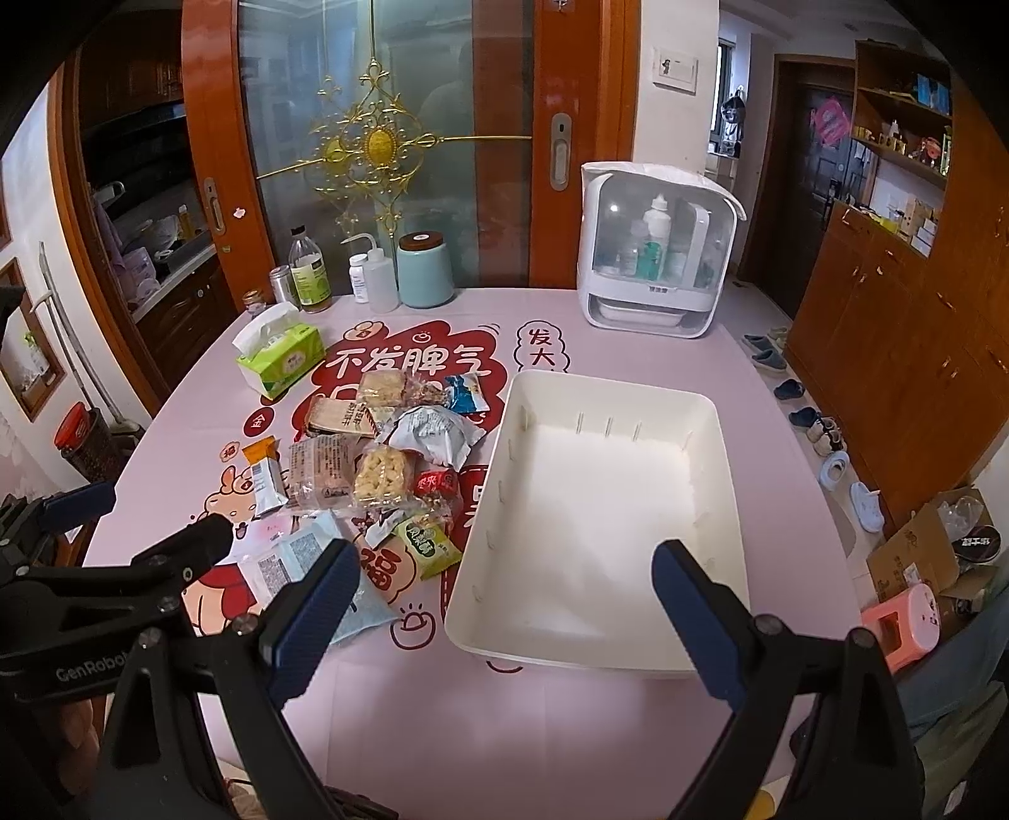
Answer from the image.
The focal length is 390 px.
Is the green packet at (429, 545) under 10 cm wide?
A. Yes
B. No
A
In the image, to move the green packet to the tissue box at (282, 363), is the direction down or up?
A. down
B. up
B
